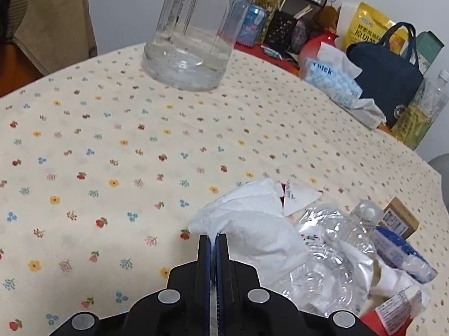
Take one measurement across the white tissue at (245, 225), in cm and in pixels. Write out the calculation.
Actual size ≈ 5.6 cm
Edge pixels: (226, 193), (278, 280)
Apparent size = √((278 - 226)² + (280 - 193)²) = 101 px
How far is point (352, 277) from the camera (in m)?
0.16
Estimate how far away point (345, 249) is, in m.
0.17
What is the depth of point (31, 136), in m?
0.20
